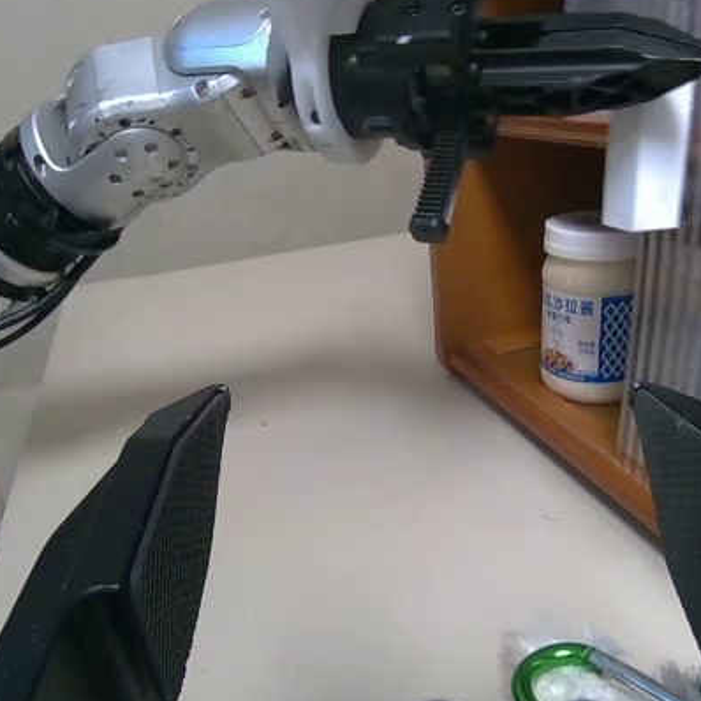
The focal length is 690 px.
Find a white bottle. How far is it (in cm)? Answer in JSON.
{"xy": [590, 332], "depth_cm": 33.6}
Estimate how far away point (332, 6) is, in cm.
22.7
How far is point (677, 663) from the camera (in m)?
0.23
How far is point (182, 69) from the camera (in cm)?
26.2
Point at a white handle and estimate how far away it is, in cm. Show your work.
Location: (649, 161)
Edges: (640, 231), (653, 101)
Span in pixels = √((653 − 640)² + (231 − 101)²) = 131 px
Actual span ≈ 4.1 cm
Distance = focal length × actual span / span in pixels = 690 × 4.1 / 131 = 21.6 cm
